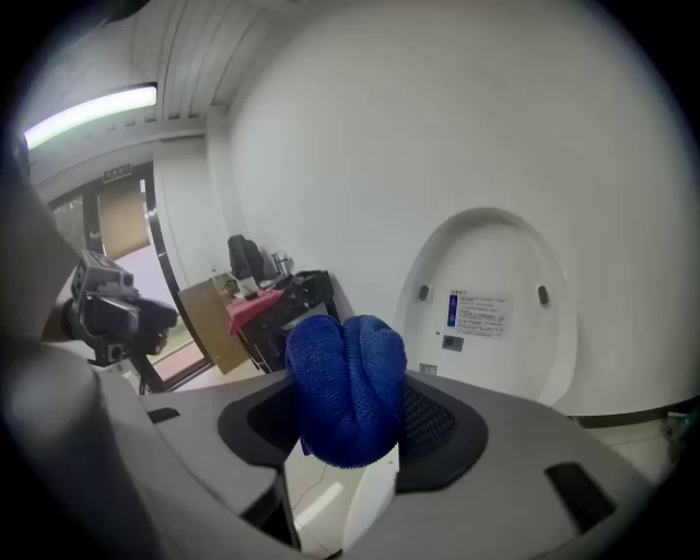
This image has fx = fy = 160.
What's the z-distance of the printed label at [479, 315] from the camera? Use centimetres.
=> 33.1 cm
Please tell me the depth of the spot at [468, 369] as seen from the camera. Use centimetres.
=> 36.9 cm
